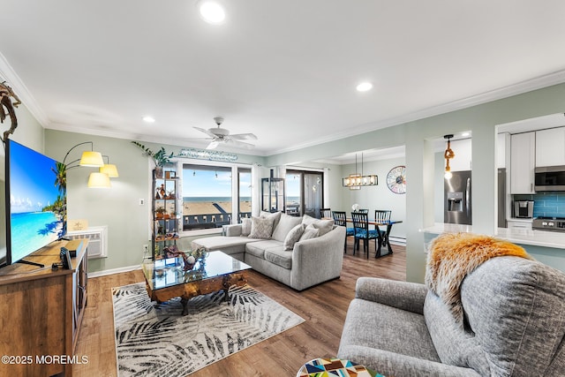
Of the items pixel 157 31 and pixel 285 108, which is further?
pixel 285 108

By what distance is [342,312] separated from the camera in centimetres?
264

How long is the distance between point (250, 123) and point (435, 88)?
2.52 metres

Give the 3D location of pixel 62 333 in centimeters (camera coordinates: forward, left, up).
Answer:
(169, 161, -106)

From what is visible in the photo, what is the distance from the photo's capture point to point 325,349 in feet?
6.64

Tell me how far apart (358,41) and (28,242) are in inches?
119

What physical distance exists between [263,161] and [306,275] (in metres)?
3.72

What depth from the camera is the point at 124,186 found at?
4.23 metres

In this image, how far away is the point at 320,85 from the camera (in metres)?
2.49

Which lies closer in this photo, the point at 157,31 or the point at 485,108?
the point at 157,31

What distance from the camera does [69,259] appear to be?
67.9 inches

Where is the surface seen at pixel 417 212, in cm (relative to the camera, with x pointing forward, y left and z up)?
(331, -192, -34)

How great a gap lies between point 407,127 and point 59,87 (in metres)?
4.36

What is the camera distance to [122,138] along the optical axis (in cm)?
424

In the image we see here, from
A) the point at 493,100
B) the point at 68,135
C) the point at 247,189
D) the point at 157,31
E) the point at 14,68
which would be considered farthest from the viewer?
the point at 247,189

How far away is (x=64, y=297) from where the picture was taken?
1705mm

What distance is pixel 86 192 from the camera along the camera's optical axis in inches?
153

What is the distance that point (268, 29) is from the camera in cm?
164

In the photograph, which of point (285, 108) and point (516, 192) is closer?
point (285, 108)

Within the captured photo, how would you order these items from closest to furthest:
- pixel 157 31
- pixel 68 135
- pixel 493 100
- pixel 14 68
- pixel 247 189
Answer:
pixel 157 31, pixel 14 68, pixel 493 100, pixel 68 135, pixel 247 189

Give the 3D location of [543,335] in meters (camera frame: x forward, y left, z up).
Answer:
(0.81, -0.91, -0.51)

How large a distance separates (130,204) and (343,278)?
400 cm

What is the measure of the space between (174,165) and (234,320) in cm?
354
